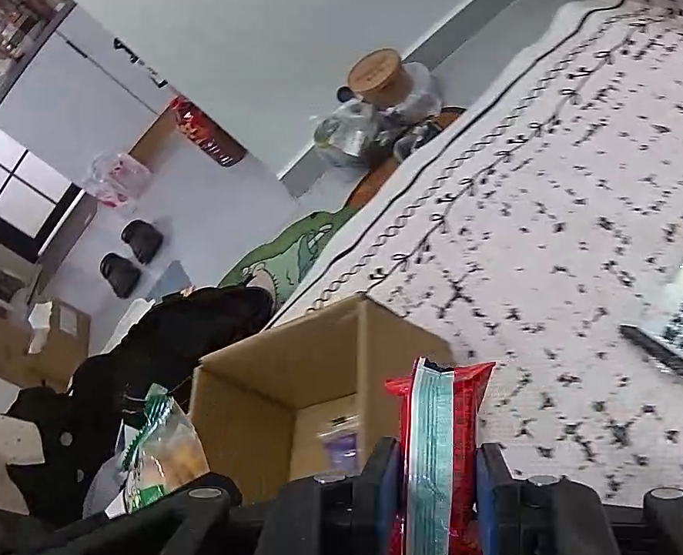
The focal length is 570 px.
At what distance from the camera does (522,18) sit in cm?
131.3

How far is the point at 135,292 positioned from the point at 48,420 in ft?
2.04

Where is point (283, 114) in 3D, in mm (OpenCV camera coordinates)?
(-152, -407, 1402)

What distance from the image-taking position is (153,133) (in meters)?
2.45

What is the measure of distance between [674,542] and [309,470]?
360 mm

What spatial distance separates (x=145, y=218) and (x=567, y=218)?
2.03 meters

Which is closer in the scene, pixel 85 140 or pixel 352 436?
pixel 352 436

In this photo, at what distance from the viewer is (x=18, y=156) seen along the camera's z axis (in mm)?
2723

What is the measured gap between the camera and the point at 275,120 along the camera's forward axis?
140.6 cm

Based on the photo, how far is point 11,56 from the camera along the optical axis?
2109 millimetres

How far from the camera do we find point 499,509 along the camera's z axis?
9.3cm

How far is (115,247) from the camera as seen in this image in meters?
2.23

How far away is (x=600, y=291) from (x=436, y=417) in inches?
9.00

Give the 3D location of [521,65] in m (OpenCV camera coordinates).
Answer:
(0.151, -0.188, 0.461)

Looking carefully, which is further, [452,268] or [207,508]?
[452,268]

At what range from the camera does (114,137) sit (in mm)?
2415

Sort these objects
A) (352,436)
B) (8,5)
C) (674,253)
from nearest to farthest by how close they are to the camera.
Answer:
(674,253)
(352,436)
(8,5)

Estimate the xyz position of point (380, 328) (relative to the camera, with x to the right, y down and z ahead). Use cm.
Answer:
(2.0, 2.7, 30.4)

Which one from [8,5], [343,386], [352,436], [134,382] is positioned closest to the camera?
[352,436]

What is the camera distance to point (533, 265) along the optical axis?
35.8 centimetres

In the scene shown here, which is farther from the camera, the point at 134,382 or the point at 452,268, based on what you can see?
the point at 134,382

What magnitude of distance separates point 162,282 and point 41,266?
168.1 cm

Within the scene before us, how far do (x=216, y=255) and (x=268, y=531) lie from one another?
1.60 m
